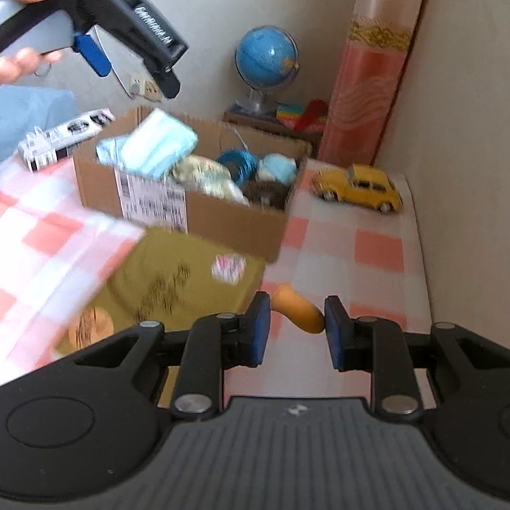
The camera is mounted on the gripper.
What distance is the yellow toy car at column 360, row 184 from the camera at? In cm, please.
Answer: 43.3
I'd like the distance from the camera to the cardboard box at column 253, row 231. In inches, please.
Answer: 12.0
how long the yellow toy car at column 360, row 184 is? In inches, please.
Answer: 4.4
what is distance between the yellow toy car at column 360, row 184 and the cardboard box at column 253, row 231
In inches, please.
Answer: 7.2
